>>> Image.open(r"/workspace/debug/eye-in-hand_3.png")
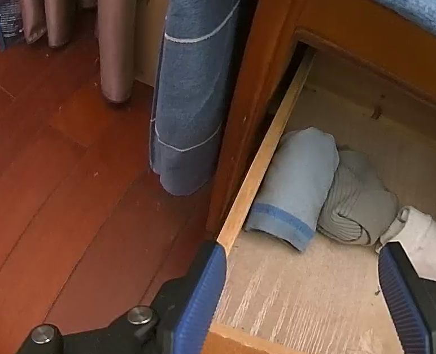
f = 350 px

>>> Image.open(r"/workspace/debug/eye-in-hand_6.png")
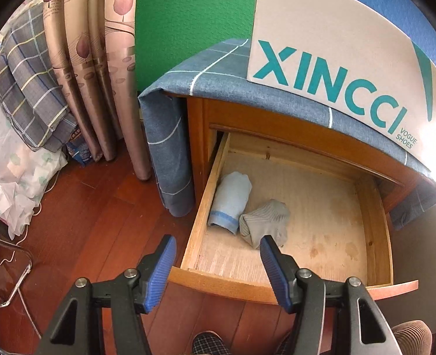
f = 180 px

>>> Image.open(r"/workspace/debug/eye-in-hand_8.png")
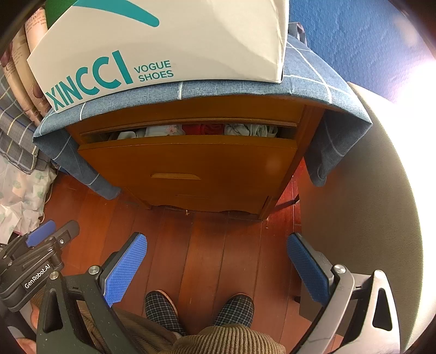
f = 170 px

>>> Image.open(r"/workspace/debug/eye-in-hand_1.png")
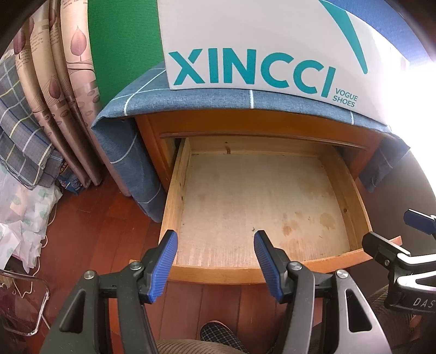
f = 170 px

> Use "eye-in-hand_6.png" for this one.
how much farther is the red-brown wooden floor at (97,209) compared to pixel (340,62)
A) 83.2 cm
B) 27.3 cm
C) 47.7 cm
C)
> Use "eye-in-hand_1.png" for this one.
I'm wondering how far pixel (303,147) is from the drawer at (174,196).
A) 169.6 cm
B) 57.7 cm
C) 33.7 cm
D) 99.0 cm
C)
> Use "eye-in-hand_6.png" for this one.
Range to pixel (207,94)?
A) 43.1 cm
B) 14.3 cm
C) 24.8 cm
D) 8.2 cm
B)
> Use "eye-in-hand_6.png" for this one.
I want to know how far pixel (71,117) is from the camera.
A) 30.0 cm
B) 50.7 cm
B)
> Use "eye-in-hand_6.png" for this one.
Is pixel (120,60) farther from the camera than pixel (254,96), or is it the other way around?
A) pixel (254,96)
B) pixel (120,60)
B)
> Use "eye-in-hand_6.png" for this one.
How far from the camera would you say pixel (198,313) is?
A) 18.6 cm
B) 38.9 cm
B)
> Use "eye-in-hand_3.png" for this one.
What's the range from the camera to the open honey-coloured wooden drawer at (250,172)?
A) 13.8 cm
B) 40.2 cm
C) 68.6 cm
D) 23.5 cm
D)
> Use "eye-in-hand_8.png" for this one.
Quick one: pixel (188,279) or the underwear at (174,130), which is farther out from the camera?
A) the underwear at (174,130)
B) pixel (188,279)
B)
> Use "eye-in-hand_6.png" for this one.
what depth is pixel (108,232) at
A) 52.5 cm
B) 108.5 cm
A)
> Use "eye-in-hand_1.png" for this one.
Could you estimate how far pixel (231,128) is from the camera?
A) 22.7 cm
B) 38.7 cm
A)
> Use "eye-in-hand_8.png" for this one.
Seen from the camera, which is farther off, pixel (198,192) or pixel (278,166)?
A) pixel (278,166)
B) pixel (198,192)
B)
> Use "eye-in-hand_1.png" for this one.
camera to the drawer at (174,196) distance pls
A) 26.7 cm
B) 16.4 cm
A)
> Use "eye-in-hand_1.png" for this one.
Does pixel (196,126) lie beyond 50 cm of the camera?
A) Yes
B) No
B)
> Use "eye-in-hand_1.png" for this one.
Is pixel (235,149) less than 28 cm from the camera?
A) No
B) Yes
A)
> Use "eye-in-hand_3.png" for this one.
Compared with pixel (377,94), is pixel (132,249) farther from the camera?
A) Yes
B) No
A)
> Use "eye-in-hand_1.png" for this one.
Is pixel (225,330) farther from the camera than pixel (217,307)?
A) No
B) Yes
A)
